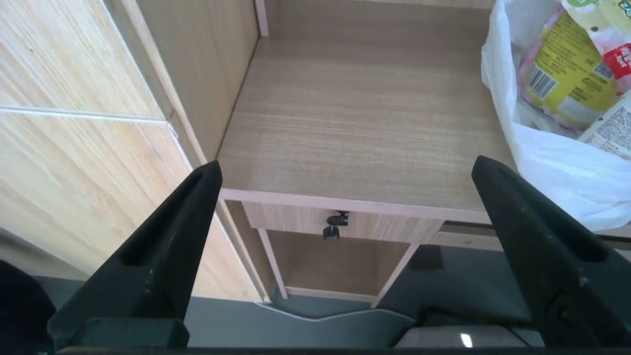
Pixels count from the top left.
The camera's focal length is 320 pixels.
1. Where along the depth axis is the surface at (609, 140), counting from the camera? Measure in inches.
14.6 in
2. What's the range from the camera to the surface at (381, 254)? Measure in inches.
34.8 in
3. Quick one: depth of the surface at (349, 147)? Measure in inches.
17.5 in
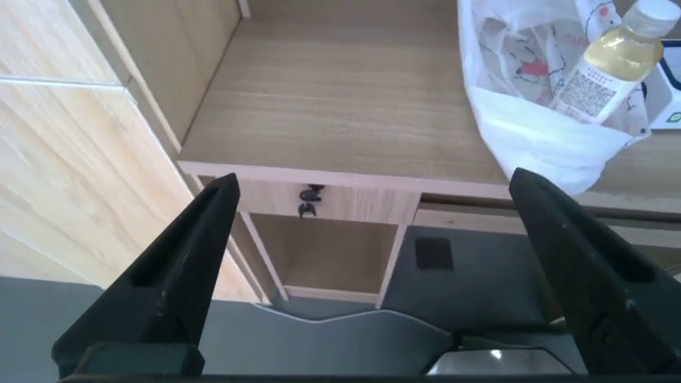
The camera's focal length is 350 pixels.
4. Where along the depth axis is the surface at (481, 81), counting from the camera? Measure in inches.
15.7 in
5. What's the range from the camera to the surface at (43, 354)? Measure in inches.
38.6 in
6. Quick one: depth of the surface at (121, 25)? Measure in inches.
12.7 in
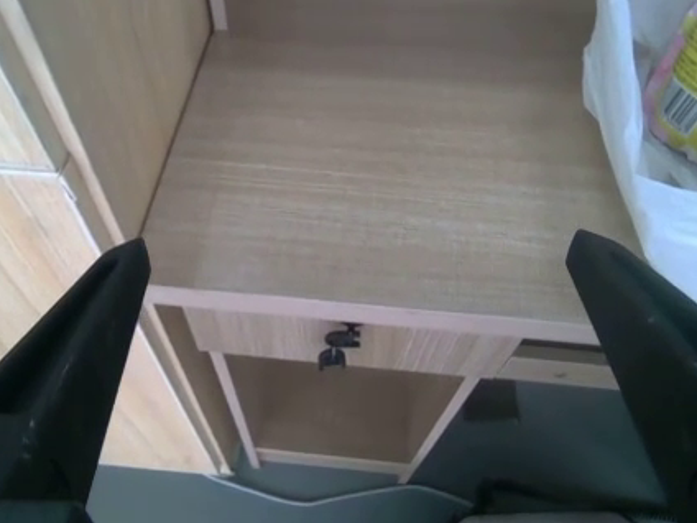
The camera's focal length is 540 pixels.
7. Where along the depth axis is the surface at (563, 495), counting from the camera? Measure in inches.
40.6 in
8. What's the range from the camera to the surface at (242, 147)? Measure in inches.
19.0 in
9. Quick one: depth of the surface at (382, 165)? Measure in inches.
19.0 in
